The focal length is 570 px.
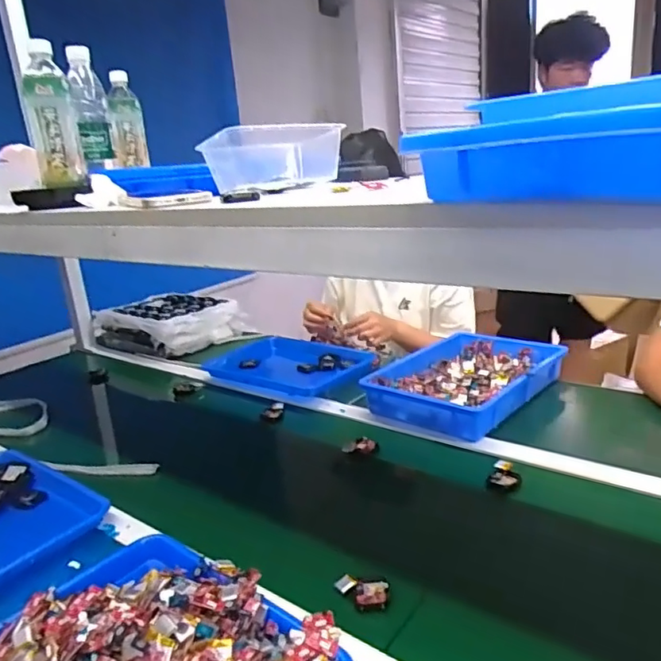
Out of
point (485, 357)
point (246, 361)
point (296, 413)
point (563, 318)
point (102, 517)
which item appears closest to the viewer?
point (102, 517)

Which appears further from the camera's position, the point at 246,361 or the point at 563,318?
the point at 563,318

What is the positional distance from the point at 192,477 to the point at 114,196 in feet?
1.530

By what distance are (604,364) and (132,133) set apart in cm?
178.0

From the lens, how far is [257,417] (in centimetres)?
103.2

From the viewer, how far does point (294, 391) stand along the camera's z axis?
1097 millimetres

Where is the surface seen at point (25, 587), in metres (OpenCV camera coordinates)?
(-0.355, 0.299, 0.665)

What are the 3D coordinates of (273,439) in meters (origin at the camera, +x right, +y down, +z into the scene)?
(-0.102, 0.195, 1.020)

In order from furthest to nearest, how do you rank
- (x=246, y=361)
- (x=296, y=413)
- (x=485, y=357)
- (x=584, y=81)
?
(x=584, y=81) → (x=246, y=361) → (x=485, y=357) → (x=296, y=413)

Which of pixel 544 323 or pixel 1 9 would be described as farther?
pixel 544 323

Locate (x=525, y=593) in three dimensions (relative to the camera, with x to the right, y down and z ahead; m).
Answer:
(0.252, 0.339, 0.737)

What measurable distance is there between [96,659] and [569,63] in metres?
1.909

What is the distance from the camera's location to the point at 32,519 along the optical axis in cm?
82.4

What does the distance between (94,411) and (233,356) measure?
50.2cm

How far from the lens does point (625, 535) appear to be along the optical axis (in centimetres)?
73.2

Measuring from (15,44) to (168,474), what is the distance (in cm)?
98.9

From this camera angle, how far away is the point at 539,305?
6.908 ft

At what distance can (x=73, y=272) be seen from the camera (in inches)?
58.02

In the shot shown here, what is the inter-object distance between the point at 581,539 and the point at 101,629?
0.582m

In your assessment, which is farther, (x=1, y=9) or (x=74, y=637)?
(x=1, y=9)

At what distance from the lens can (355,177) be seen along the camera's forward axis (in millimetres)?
756

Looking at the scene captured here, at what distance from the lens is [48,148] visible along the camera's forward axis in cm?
75.4

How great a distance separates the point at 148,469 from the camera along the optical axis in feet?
2.867
